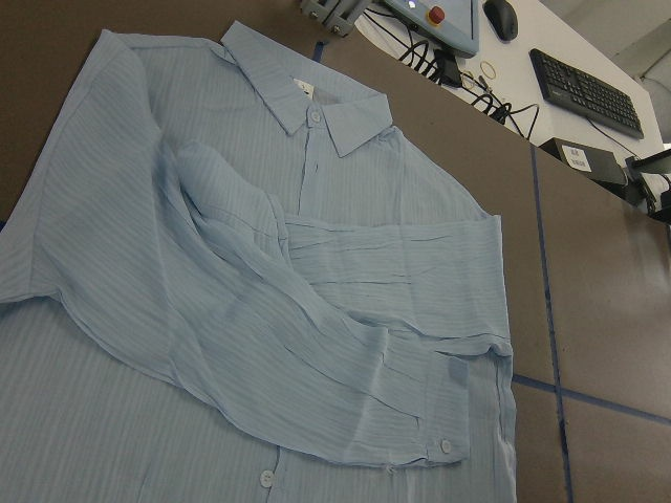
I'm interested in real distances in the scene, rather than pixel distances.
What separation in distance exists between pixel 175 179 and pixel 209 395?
18.2cm

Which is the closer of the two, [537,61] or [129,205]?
[129,205]

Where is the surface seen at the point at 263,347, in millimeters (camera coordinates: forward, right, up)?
(413, -61, -79)

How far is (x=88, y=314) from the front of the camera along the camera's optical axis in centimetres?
34.9

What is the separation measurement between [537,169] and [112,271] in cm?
66.3

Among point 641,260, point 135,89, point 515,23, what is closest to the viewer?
point 135,89

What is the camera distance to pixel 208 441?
0.37m

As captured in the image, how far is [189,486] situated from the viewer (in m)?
0.35

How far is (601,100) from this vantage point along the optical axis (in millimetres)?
1260

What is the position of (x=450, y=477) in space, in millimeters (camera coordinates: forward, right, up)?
(477, 112, -218)

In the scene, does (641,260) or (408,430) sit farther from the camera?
(641,260)

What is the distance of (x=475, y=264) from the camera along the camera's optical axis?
23.78 inches

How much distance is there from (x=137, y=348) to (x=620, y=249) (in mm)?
808

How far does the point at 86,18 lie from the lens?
434mm

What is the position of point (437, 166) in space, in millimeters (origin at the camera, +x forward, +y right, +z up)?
(641, 134, 116)

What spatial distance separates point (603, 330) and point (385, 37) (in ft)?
1.95

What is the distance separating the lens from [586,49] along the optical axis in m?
1.38

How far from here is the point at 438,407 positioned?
49.6cm

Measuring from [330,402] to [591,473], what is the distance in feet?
1.27

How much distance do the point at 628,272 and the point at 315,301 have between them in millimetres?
645

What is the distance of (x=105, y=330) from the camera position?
352 mm

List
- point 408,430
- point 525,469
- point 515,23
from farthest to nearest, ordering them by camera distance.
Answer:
point 515,23
point 525,469
point 408,430
